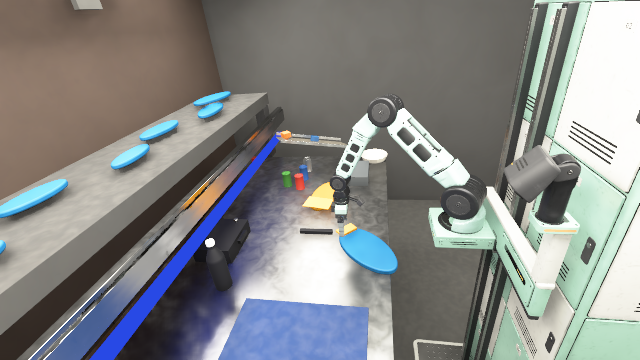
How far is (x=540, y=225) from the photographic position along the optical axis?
627 mm

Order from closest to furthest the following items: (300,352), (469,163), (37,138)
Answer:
(300,352)
(37,138)
(469,163)

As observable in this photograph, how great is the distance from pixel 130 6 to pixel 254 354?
2.000 metres

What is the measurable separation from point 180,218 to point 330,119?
1961 mm

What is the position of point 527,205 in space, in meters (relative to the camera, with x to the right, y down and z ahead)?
(0.602, 0.074, 0.890)

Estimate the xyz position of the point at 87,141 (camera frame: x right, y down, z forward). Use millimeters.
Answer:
(-1166, -193, 1539)

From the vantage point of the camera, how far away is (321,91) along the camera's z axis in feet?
8.922

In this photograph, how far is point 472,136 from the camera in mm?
2688

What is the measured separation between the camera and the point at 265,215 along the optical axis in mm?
1661

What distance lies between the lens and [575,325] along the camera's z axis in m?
0.681

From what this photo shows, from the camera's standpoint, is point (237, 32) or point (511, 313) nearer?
point (511, 313)

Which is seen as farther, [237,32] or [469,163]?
[469,163]

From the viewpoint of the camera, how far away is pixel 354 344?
0.961 m

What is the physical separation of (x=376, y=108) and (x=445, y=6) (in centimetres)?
179.6

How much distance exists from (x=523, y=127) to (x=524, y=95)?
3.68 inches

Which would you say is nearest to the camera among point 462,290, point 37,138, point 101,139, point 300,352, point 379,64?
point 300,352

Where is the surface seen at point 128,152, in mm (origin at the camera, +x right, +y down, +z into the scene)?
(-788, -113, 1263)

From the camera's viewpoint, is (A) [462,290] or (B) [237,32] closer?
(A) [462,290]

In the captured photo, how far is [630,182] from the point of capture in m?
0.525

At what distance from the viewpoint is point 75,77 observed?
1.479m

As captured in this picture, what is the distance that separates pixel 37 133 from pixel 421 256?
2406 millimetres

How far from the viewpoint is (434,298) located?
2.040 meters

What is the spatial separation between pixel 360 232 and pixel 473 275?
125.8 cm
